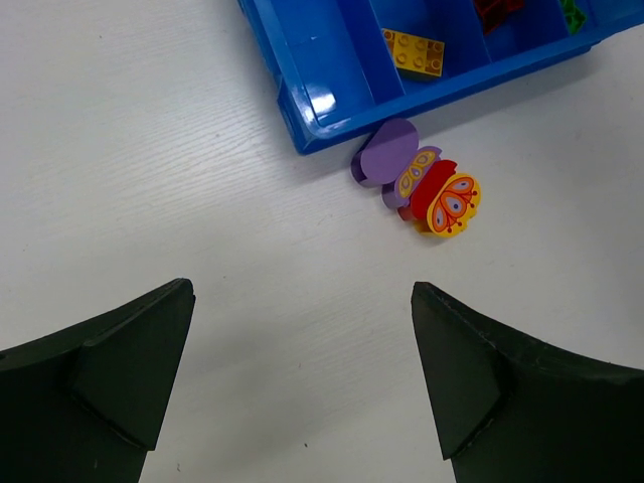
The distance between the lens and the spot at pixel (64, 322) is 0.334 meters.
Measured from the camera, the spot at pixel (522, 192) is 0.416 meters away.
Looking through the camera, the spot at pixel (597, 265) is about 0.436 meters away.
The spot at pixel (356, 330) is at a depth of 0.384 meters.
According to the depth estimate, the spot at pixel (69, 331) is 0.094 meters from the camera.
